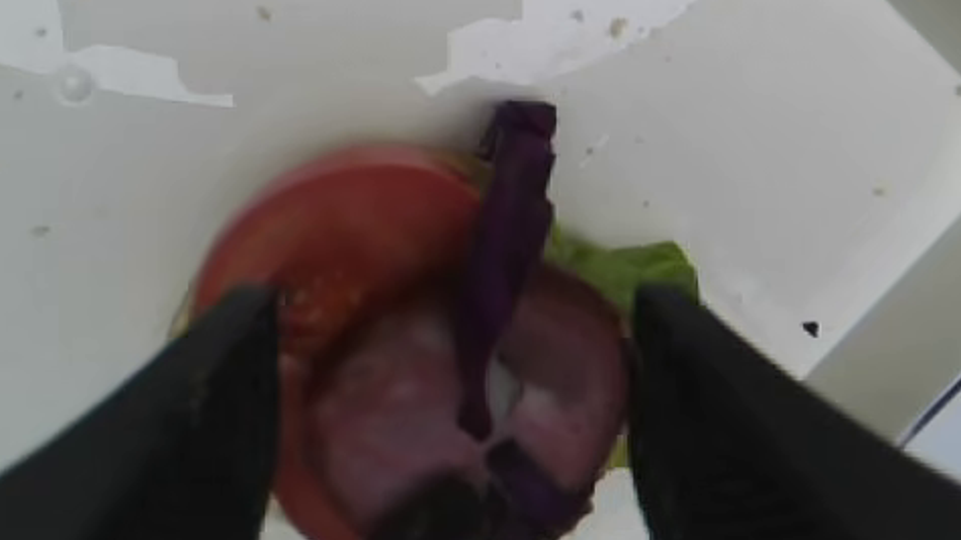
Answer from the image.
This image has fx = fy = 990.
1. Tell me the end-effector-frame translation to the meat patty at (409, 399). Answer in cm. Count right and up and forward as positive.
(-0.8, -3.8, 4.3)
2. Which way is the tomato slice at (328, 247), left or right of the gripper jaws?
left
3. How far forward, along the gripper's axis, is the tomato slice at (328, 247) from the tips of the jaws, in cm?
5.0
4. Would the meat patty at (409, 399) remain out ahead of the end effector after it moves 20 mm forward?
yep
